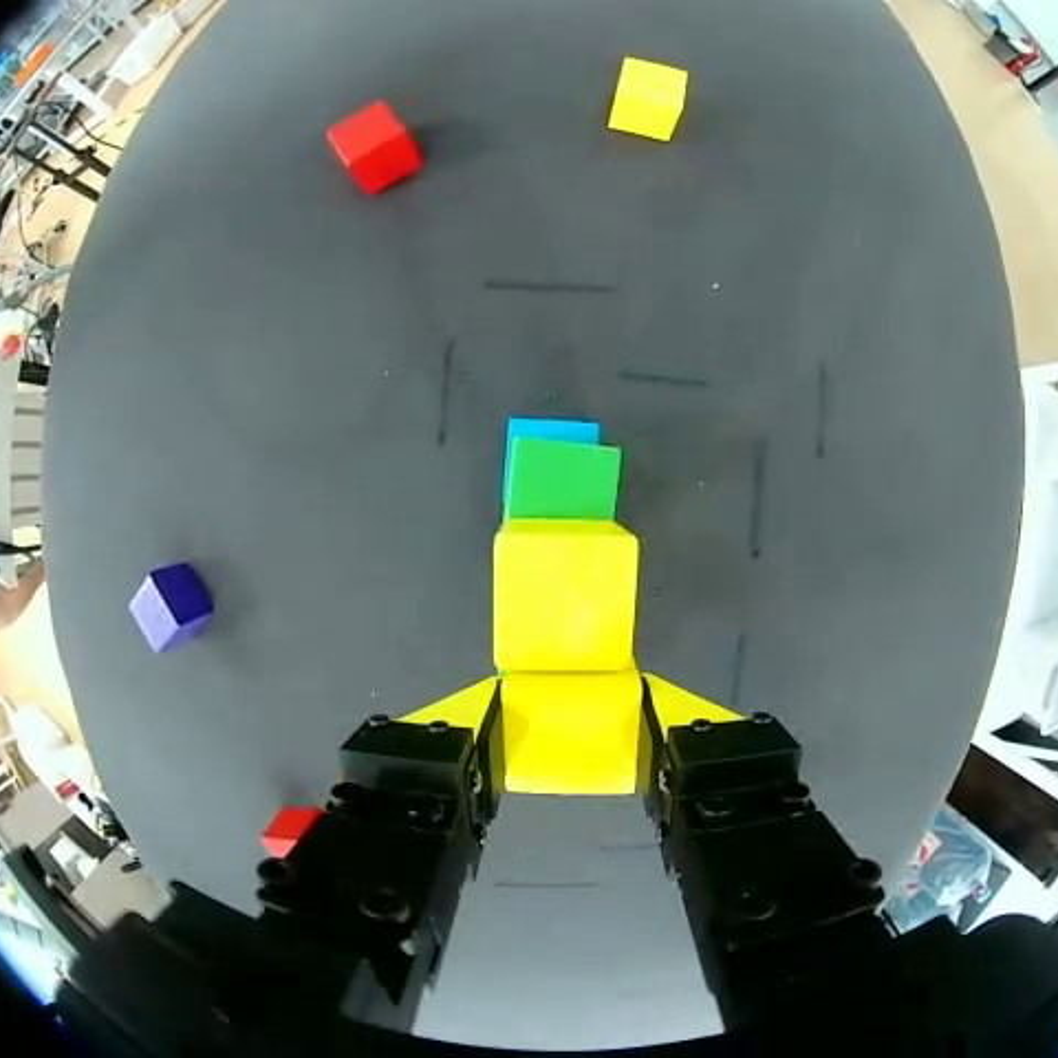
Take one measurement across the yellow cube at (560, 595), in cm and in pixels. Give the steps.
True span: about 2.7 cm
Opposite edges: (494, 595), (635, 595)
Span in the image = 635 - 494 = 141 px
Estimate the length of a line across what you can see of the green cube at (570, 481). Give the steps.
True span: about 2.8 cm
Opposite edges: (510, 475), (617, 487)
Span in the image = sqrt((617 - 510)^2 + (487 - 475)^2) = 108 px
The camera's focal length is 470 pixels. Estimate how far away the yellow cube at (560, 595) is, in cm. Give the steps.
Distance from the camera = focal length * true span / span in the image = 470 * 2.7 / 141 = 9.0 cm
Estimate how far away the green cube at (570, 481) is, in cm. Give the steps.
Distance from the camera = focal length * true span / span in the image = 470 * 2.8 / 108 = 12.2 cm
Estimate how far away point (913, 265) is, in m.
0.179
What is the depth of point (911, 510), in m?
0.188
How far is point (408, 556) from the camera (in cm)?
17.6
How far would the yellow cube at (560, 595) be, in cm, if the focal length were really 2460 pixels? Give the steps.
Distance from the camera = focal length * true span / span in the image = 2460 * 2.7 / 141 = 47.1 cm
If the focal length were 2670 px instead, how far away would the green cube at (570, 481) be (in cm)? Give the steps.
Distance from the camera = focal length * true span / span in the image = 2670 * 2.8 / 108 = 69.2 cm
